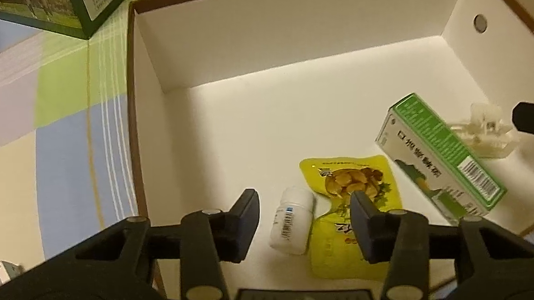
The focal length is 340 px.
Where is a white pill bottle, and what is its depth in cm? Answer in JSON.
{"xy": [291, 225], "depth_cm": 24.4}
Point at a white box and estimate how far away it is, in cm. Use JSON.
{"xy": [295, 39], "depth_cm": 33.0}
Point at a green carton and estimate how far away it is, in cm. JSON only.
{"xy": [443, 157], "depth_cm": 24.6}
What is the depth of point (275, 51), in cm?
33.3
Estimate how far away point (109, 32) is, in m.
0.37
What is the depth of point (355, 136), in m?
0.32
